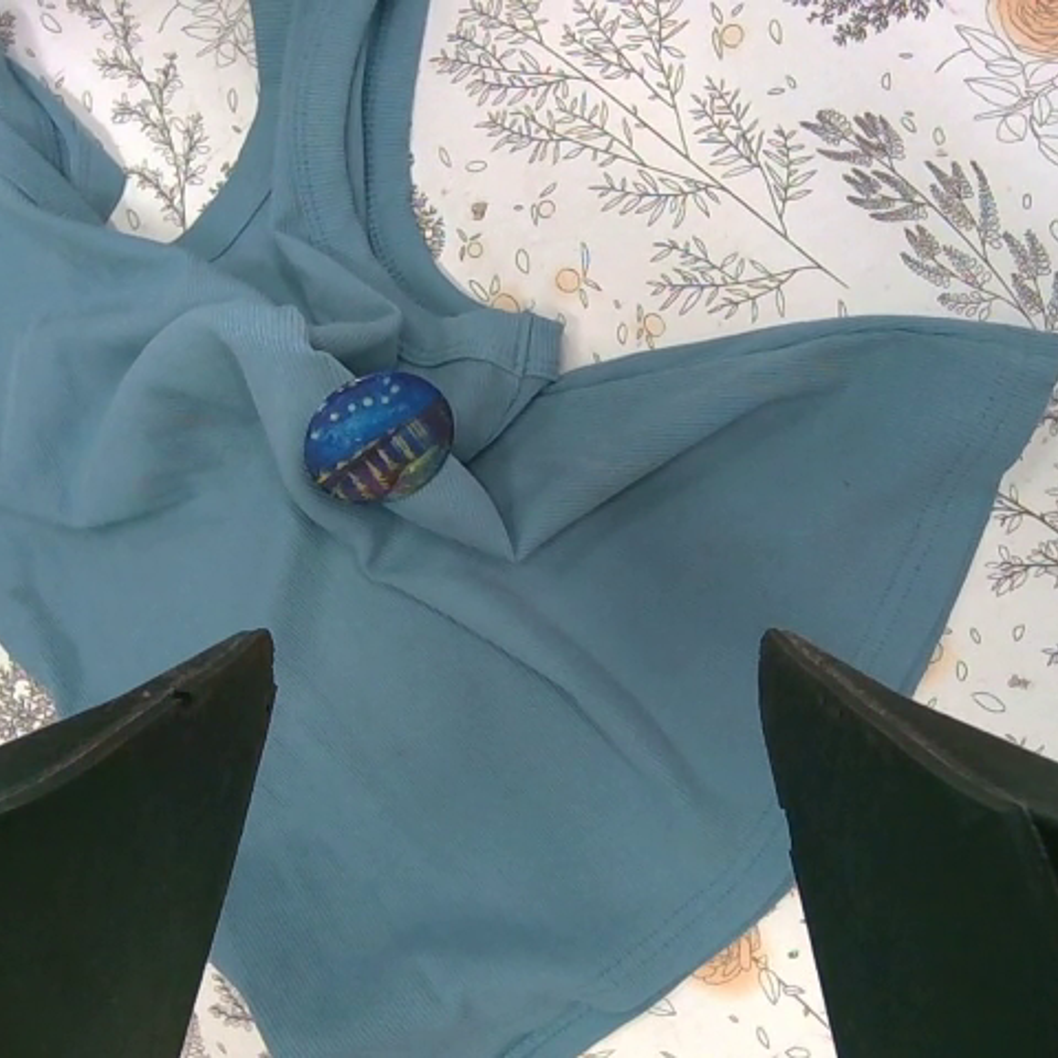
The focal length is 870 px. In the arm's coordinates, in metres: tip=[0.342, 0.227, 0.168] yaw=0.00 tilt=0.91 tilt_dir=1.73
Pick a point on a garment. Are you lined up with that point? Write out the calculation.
Garment: pixel (516, 821)
Where the gripper would land if it went straight down: (603, 604)
Gap right in the picture ≈ -0.030 m
Gap up in the picture ≈ -0.077 m
Picture right, in the arm's axes = (cos(yaw), sin(yaw)) = (cos(0.00), sin(0.00)) = (1.000, 0.000)
Picture up, in the arm's axes = (-sin(yaw), cos(yaw)) = (0.000, 1.000)
Move = gap right × picture right + gap up × picture up = -0.030 × (1.000, 0.000) + (-0.077) × (0.000, 1.000) = (-0.030, -0.077) m
New position = tip + move = (0.342, 0.227) + (-0.030, -0.077) = (0.312, 0.150) m
Distance to move = √((-0.030)² + (-0.077)²) = 0.083 m
Lined up (within 0.02 m)? 0.083 ≥ 0.02, so no
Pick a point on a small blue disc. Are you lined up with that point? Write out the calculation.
Small blue disc: pixel (380, 435)
Where the gripper would land if it went straight down: (603, 604)
Gap right in the picture ≈ -0.056 m
Gap up in the picture ≈ 0.050 m
Picture right, in the arm's axes = (cos(yaw), sin(yaw)) = (cos(0.00), sin(0.00)) = (1.000, 0.000)
Picture up, in the arm's axes = (-sin(yaw), cos(yaw)) = (0.000, 1.000)
Move = gap right × picture right + gap up × picture up = -0.056 × (1.000, 0.000) + 0.050 × (0.000, 1.000) = (-0.056, 0.050) m
New position = tip + move = (0.342, 0.227) + (-0.056, 0.050) = (0.286, 0.277) m
Distance to move = √((-0.056)² + 0.050²) = 0.075 m
Lined up (within 0.02 m)? 0.075 ≥ 0.02, so no
